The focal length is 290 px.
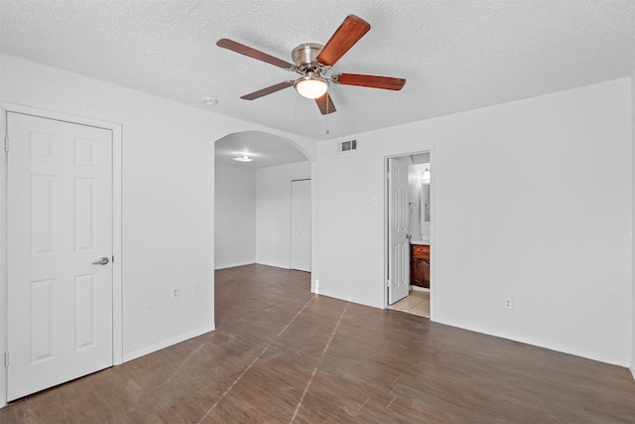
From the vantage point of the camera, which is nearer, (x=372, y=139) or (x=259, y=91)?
(x=259, y=91)

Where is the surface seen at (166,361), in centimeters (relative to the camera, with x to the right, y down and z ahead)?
(-139, 137, 266)

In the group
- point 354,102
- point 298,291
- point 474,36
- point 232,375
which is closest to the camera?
point 474,36

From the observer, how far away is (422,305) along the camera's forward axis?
13.8 feet

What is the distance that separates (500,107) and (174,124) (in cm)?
349

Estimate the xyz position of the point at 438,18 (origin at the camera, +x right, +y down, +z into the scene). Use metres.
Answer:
(0.71, -1.14, 1.71)

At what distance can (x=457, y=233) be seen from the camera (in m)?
3.46

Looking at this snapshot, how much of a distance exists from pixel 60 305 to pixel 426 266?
4.55 m

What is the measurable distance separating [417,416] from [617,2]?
107 inches

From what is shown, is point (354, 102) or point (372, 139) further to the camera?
point (372, 139)

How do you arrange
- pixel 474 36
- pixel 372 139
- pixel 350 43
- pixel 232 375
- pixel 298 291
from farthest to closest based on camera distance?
pixel 298 291
pixel 372 139
pixel 232 375
pixel 474 36
pixel 350 43

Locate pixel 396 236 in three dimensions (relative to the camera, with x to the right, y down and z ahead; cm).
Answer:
(117, 37, 431)

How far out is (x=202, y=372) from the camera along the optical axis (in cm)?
249

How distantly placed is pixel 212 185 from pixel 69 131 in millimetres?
1328

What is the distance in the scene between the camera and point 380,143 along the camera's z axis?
4086 mm

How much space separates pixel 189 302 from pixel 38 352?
120 cm

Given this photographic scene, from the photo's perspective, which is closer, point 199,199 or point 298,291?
point 199,199

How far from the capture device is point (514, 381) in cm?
234

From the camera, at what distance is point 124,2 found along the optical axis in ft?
5.21

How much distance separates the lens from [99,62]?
2.21m

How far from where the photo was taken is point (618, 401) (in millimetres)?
2096

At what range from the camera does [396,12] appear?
165 cm

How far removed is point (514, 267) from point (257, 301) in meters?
3.37
